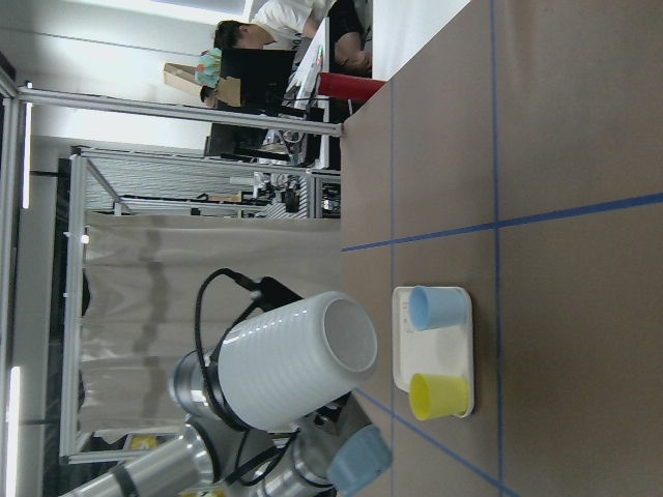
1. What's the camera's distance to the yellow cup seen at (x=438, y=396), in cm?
Estimated at 75 cm.
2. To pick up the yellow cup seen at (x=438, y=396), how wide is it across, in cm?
Approximately 6 cm.
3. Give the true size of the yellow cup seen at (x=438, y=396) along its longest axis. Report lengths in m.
around 0.09 m
